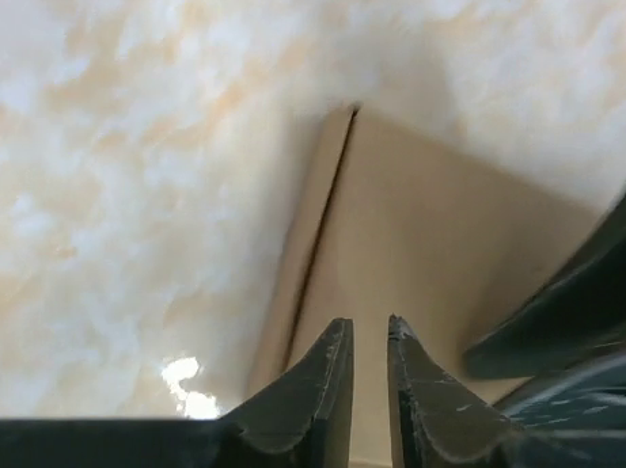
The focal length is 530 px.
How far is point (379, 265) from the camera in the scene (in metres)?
0.200

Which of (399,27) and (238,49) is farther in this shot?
(399,27)

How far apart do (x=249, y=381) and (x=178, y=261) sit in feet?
0.198

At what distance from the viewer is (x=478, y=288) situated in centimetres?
21.1

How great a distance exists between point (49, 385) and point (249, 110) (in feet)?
0.438

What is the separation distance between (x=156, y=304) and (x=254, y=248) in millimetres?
45

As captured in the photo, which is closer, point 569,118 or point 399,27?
point 399,27

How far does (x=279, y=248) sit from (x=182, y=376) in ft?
0.219

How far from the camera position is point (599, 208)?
294 mm

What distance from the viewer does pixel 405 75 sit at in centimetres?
25.1

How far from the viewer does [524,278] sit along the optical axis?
0.717 ft

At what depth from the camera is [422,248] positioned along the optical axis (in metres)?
0.207

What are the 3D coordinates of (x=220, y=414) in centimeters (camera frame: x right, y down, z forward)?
(-3.9, 7.8, 22.8)

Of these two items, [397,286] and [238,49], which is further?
[238,49]

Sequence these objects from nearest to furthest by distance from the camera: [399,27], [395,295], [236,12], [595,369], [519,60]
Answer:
[595,369]
[395,295]
[236,12]
[399,27]
[519,60]

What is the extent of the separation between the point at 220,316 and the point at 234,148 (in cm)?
7.1

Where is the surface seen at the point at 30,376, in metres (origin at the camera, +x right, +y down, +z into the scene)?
(-0.105, 0.054, 0.206)

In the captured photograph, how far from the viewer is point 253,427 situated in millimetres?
75

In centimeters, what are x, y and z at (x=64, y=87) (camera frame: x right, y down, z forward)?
(-9.1, -5.4, 20.7)

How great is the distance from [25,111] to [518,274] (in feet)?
0.657

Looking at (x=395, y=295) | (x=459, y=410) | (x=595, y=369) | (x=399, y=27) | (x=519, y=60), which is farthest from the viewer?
(x=519, y=60)

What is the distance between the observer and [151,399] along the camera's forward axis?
0.220 meters

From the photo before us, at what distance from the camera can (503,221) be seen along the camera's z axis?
0.725 ft
